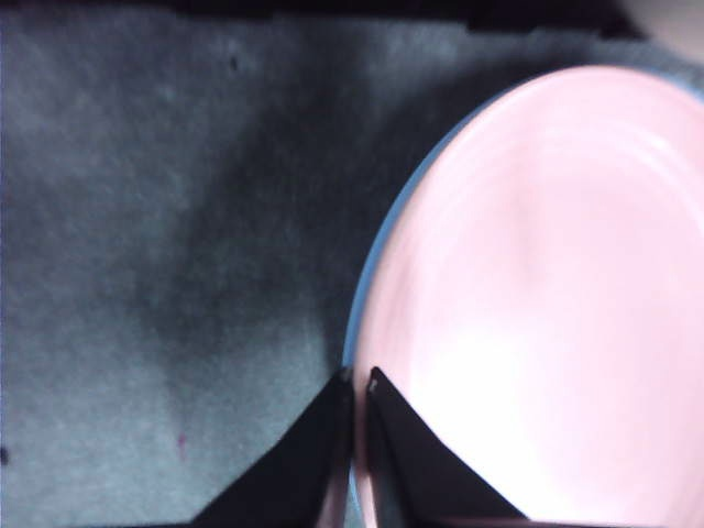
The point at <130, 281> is 0 in above the table.
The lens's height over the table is 6 in.
